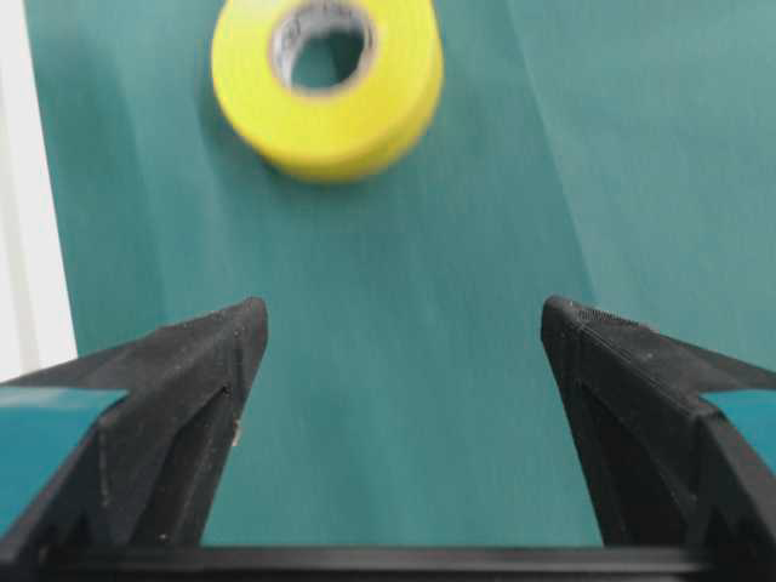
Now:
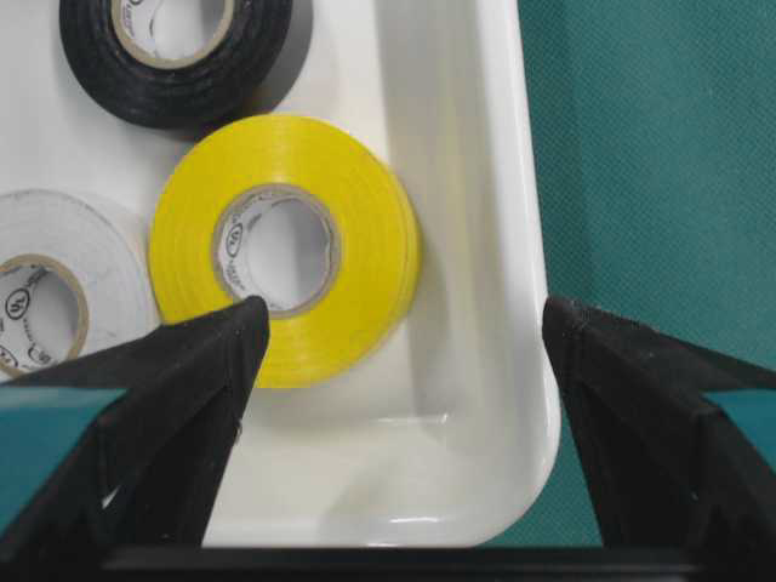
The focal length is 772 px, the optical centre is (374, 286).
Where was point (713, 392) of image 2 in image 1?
on the gripper
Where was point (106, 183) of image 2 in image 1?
out of view
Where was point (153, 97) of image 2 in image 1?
out of view
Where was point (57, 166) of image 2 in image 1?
out of view
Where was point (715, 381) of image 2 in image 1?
on the gripper
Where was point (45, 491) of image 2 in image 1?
on the gripper
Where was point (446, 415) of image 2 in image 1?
out of view
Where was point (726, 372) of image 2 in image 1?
on the gripper
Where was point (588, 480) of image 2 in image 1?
on the gripper
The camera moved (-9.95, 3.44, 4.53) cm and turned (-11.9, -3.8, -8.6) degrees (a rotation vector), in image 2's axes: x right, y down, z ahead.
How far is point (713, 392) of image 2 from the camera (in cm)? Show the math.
Match in image 1: it moves with the camera, so can't triangulate
Depth by eye ~ 10.1 cm
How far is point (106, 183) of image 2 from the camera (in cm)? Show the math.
Match in image 1: out of view, so can't triangulate
Depth by eye ~ 23.4 cm
